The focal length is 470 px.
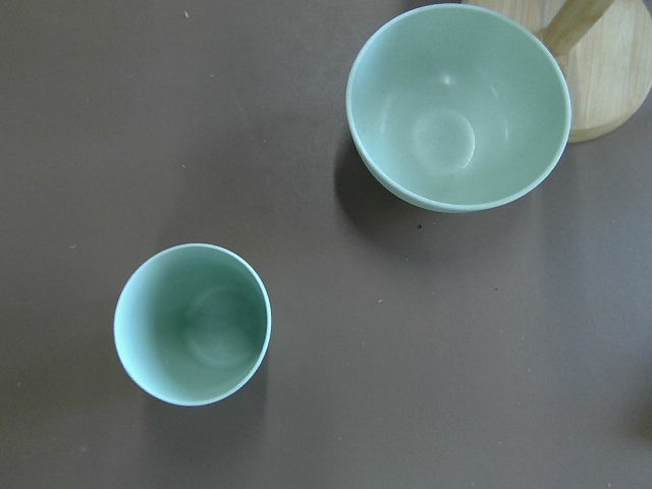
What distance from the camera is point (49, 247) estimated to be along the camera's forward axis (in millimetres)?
315

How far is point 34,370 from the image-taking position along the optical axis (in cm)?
29.9

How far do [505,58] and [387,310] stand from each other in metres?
0.18

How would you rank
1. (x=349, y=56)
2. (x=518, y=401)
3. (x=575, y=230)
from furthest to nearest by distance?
(x=349, y=56), (x=575, y=230), (x=518, y=401)

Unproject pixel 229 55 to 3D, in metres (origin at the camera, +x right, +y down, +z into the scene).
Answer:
(-0.071, -0.137, 0.344)

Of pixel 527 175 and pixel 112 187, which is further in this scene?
pixel 112 187

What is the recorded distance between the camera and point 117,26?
0.35 meters

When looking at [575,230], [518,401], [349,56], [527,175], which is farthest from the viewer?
[349,56]

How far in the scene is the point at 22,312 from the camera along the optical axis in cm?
30.6

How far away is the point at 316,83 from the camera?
0.34 m

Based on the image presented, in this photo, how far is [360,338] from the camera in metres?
0.31

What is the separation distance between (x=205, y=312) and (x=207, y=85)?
0.533 ft

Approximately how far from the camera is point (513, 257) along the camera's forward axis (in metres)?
0.32

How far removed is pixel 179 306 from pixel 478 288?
19.3cm

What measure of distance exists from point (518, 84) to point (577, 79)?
6.3 cm

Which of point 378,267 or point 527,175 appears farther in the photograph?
point 378,267

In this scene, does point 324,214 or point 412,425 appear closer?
point 412,425

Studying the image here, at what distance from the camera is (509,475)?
0.29 meters

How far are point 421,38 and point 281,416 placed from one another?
256mm

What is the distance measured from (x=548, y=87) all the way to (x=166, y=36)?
266mm

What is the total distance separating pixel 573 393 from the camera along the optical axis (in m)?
0.30

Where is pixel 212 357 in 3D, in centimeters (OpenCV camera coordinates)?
(-7.3, 7.3, 30.0)

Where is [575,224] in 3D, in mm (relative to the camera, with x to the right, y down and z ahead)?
(170, -13, 324)
